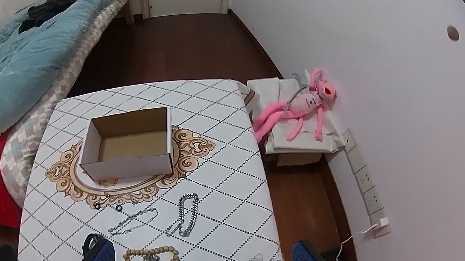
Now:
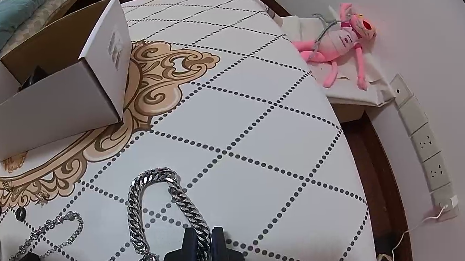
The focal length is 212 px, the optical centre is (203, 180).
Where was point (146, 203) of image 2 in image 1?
[185, 205]
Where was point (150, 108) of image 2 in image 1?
[185, 168]
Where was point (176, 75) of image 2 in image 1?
[195, 152]
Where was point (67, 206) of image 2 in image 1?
[149, 205]
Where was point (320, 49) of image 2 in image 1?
[290, 109]
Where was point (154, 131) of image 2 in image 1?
[187, 179]
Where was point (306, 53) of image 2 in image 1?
[279, 113]
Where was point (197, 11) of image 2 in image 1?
[205, 105]
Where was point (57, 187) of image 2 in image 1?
[143, 197]
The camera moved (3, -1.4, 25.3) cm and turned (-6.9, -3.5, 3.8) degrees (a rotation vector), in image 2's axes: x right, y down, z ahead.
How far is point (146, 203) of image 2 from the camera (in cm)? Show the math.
Same point in image 1: (185, 205)
Lens distortion: small
With the camera's turn undone = (185, 205) rotated by (6.9, 3.5, -3.8) degrees = (199, 180)
Shift in x = 199 - 146 = 53 px
Pixels from centre = 199 - 203 = -4 px
Depth = (focal length * move right - pixels from centre * move ahead) / shift = (212 * 3 - (-4) * 25.3) / 53 = (636 - (-101.2)) / 53 = 737.2 / 53 = 13.9 cm
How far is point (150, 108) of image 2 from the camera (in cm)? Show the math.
Same point in image 1: (185, 168)
Lens distortion: too large to triangulate
Estimated depth ≈ 16.1 cm
